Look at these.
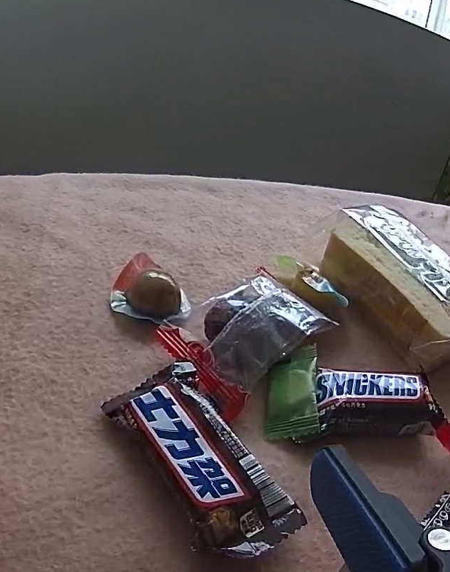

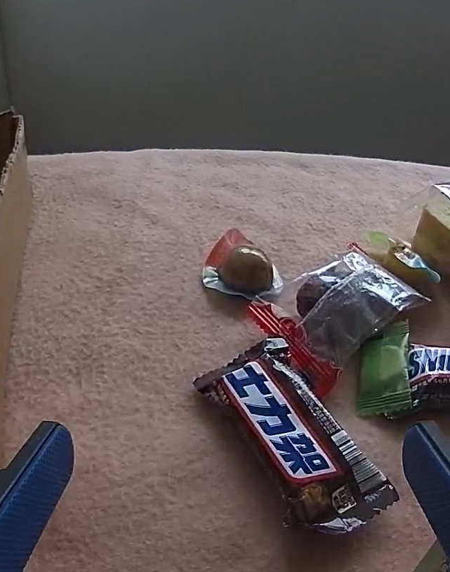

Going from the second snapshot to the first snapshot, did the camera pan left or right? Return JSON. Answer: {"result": "right"}
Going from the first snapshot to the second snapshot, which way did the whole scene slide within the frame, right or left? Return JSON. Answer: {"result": "right"}
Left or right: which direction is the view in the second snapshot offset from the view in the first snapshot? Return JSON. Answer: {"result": "left"}
